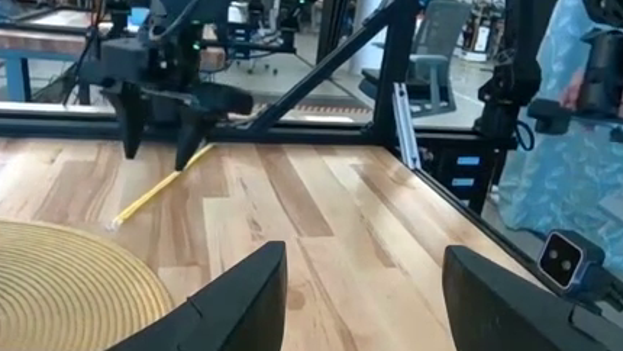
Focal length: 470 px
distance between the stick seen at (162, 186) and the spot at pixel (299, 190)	0.16 m
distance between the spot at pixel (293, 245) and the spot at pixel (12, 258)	0.24 m
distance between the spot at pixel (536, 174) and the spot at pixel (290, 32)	2.03 m
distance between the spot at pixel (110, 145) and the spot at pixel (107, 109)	0.09 m
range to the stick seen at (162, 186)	0.56 m
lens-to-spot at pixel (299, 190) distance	0.59 m
